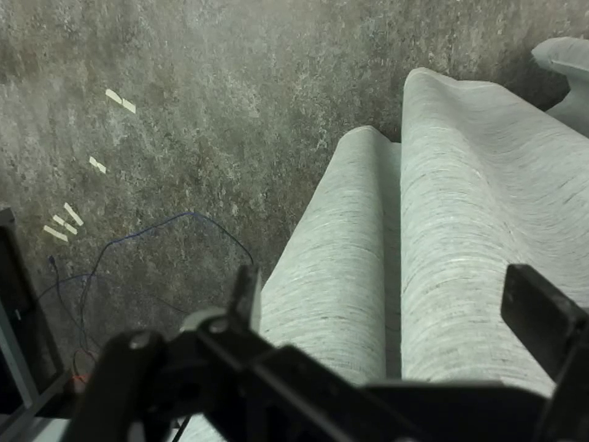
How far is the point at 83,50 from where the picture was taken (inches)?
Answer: Seen from the camera, the point at 83,50 lies at a depth of 66.0 in.
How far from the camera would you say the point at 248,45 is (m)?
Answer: The point at 248,45 has a depth from the camera of 1.512 m.
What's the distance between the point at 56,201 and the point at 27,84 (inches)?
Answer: Taking depth into account, the point at 56,201 and the point at 27,84 are 19.3 in apart.
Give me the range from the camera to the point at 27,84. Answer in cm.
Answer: The depth of the point at 27,84 is 179.1 cm.
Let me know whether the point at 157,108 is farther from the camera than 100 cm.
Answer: Yes.
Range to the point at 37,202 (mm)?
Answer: The camera sees the point at 37,202 at a depth of 2001 mm.
